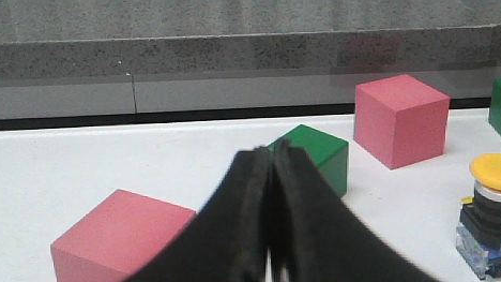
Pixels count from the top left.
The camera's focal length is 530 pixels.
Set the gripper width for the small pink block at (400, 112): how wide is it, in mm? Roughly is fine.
80
